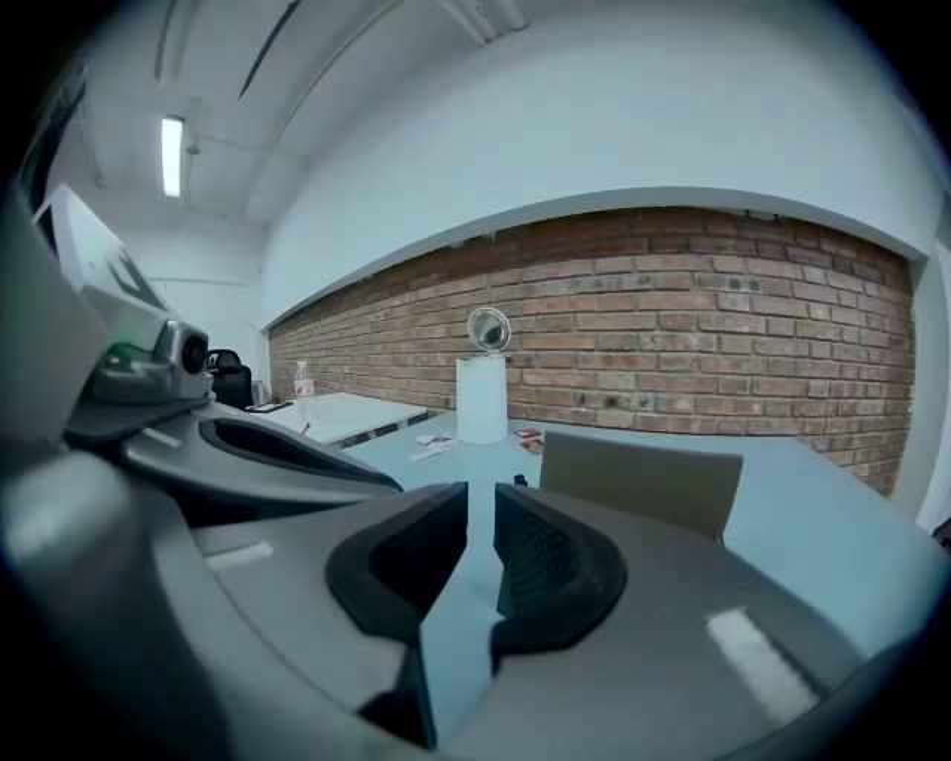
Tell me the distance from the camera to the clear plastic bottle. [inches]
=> 26.3 inches
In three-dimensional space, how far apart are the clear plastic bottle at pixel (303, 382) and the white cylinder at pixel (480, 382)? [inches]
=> 24.7 inches
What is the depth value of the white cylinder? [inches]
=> 21.2 inches
